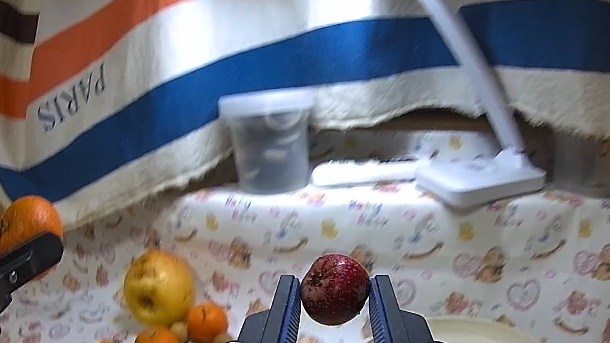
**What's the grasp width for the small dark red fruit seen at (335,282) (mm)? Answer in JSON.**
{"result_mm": 23}

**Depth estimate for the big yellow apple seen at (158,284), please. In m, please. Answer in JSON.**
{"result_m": 0.32}

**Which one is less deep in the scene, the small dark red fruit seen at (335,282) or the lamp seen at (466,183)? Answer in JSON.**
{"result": "small dark red fruit"}

